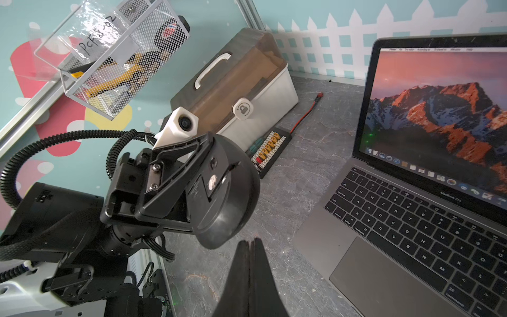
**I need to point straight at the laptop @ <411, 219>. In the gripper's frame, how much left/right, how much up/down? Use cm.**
right: 25.9; down: 12.7

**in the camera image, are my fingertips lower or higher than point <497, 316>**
Higher.

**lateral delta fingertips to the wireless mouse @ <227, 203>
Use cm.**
left: 1.3

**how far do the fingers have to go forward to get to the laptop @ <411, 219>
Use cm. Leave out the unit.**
15.0

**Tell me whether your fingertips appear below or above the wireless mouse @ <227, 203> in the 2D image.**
Below.

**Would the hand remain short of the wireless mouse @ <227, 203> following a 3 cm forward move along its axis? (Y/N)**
N.

